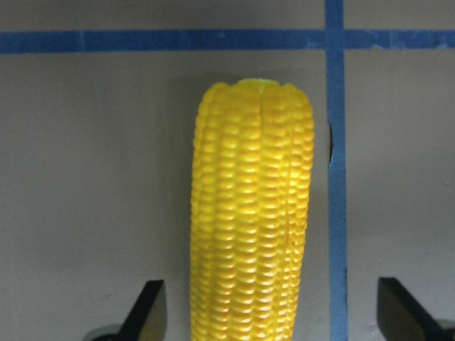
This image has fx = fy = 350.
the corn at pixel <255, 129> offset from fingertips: Left: 1 cm, up: 7 cm and back: 3 cm.
